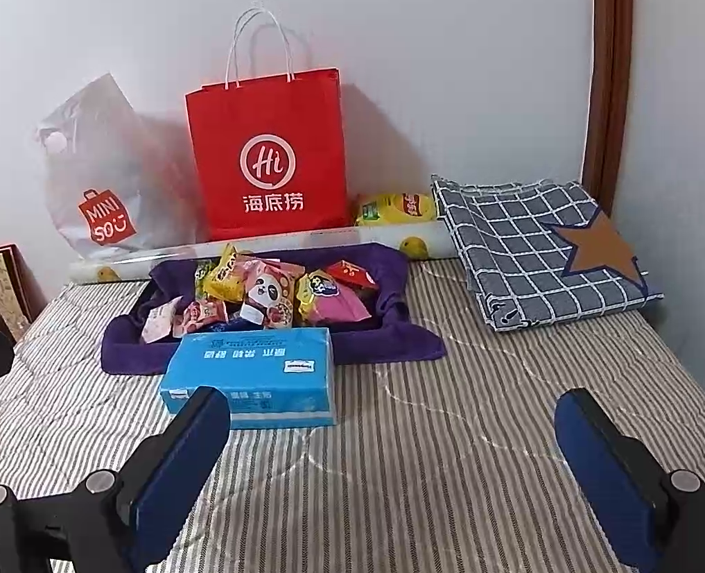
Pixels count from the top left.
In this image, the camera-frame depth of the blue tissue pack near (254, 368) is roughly 364 millimetres.
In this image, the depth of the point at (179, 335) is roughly 477 millimetres.
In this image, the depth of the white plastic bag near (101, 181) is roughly 560 millimetres.
